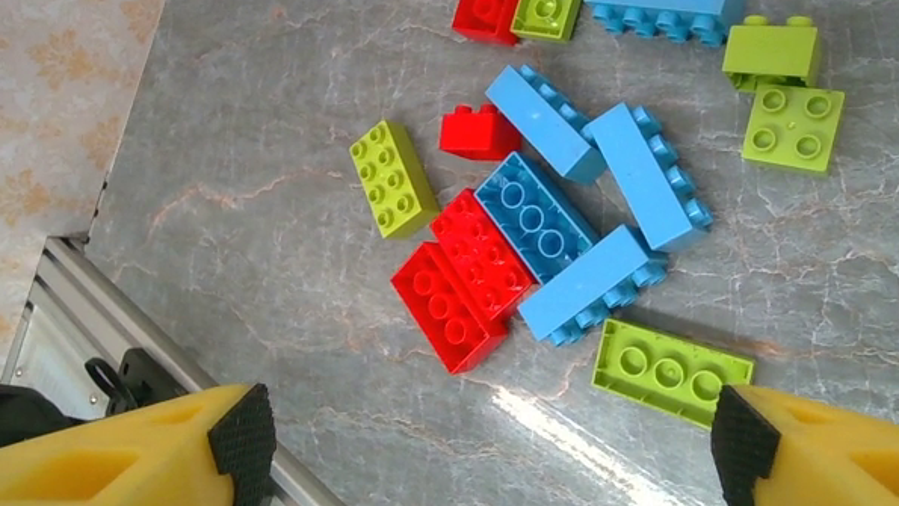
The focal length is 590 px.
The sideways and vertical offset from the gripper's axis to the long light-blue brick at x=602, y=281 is 4.7 cm right and 7.3 cm down.
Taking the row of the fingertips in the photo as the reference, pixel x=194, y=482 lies below it.
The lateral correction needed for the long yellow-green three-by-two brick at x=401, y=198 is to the left.
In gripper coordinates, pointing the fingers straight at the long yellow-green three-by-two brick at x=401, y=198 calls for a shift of 5.0 cm left and 7.6 cm down.
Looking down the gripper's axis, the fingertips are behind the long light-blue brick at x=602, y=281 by 14.1 cm.
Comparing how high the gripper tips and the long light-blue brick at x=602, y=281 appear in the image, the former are lower.
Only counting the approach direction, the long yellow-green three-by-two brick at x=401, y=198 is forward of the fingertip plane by 22.6 cm.
